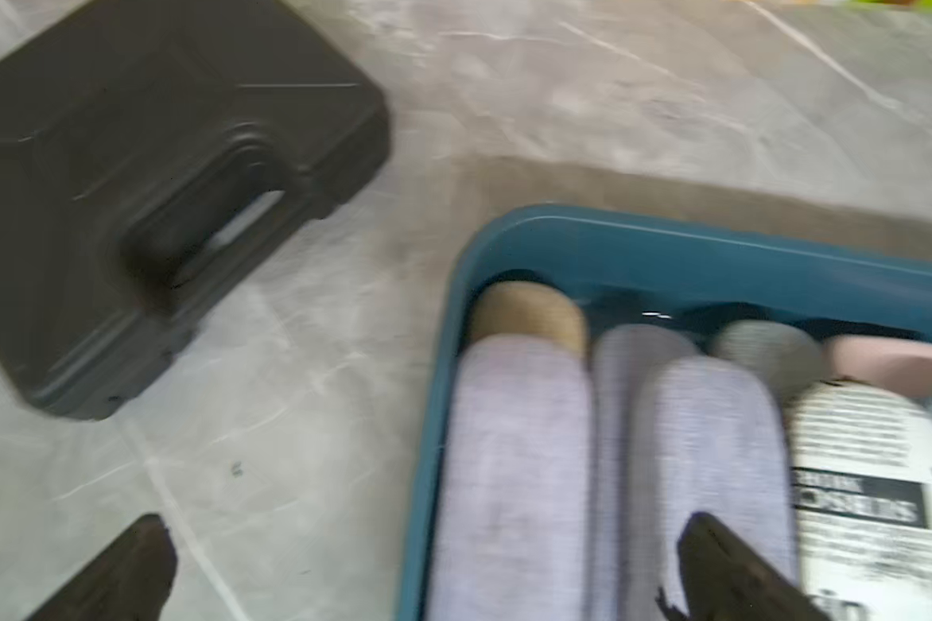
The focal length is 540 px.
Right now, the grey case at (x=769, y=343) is 0.249 m from the gripper tips.
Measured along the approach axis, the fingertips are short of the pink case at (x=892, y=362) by 0.155 m.
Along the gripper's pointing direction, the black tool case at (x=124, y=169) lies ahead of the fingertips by 0.202 m.
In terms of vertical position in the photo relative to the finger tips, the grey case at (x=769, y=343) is further up.
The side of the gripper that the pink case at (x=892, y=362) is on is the right.
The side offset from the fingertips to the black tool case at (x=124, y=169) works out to 0.154 m left.
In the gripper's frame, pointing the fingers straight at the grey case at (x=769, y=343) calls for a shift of 0.177 m right and 0.077 m down.
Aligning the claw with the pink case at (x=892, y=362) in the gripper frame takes 0.241 m right and 0.085 m down.
